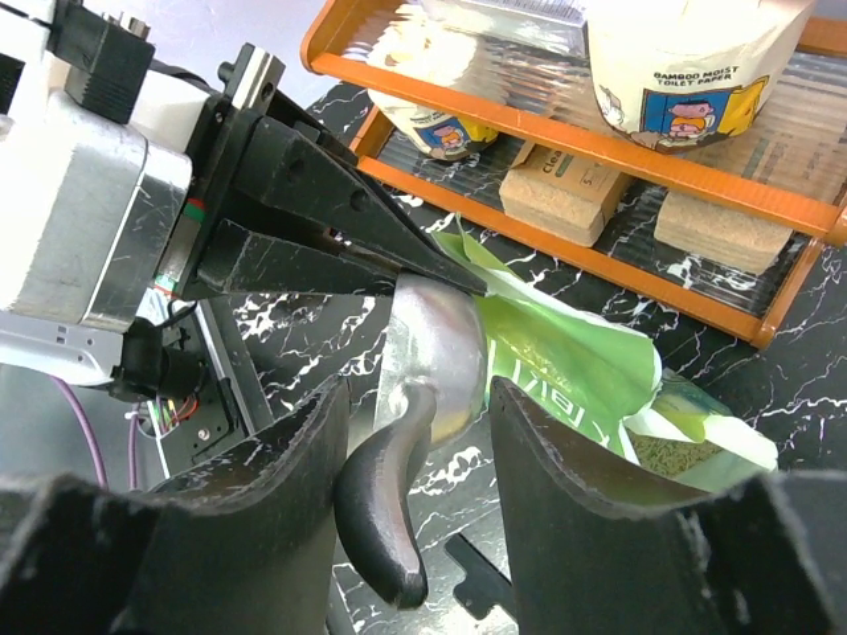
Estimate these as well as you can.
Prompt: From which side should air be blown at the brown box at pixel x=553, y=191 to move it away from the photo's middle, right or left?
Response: left

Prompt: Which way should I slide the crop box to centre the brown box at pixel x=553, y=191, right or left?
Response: right

